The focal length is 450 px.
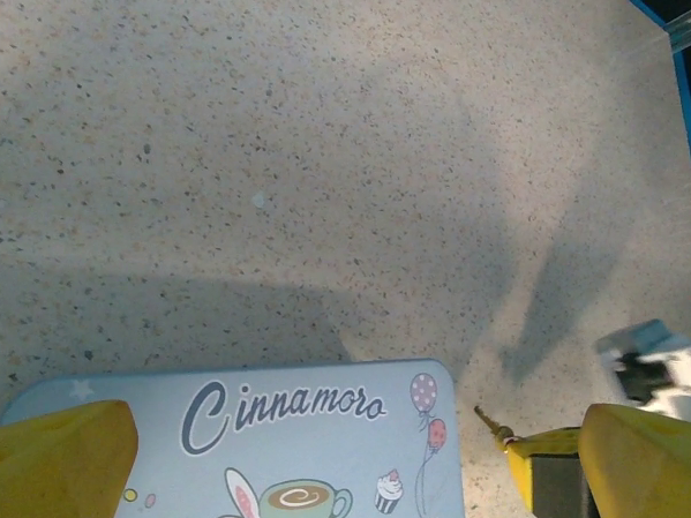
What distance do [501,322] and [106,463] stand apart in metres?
0.315

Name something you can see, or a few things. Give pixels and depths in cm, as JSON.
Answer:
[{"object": "tin lid", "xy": [269, 447], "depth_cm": 15.9}]

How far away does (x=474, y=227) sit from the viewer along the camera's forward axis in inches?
14.00

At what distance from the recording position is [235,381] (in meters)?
0.157

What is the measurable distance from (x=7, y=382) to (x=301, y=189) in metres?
0.173

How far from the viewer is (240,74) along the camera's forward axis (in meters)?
0.269

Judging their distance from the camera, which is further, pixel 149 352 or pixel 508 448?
pixel 508 448

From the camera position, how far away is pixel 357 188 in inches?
11.80

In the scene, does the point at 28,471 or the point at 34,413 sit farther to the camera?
the point at 34,413

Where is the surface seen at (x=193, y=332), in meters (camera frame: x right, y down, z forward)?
(-0.077, 0.037, 0.226)

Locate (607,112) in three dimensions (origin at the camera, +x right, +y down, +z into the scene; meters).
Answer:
(0.308, -0.172, 0.522)

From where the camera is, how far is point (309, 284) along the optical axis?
0.875ft

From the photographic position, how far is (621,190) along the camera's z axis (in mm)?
501

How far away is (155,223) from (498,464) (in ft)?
0.921

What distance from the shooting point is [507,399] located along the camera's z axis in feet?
1.104

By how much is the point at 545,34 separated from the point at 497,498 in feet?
1.501

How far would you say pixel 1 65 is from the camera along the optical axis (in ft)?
0.670

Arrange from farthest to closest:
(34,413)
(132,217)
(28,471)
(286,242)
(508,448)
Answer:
1. (508,448)
2. (286,242)
3. (132,217)
4. (34,413)
5. (28,471)
